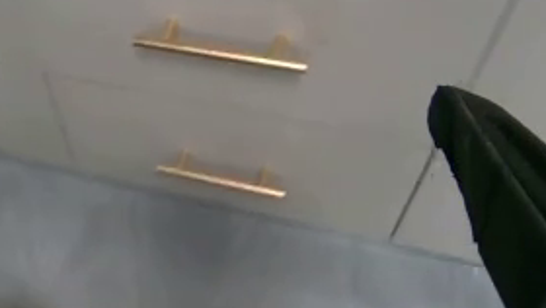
<question>I'd like the distance from the camera to the spot at (x=127, y=211). Answer in inches.</question>
<answer>36.3 inches</answer>
<question>How far from the camera would you say the spot at (x=371, y=305) is? Answer in inches.</question>
<answer>35.4 inches</answer>
<question>Which is nearer to us in this shot, the spot at (x=207, y=158) or the spot at (x=361, y=236)?</question>
<answer>the spot at (x=207, y=158)</answer>
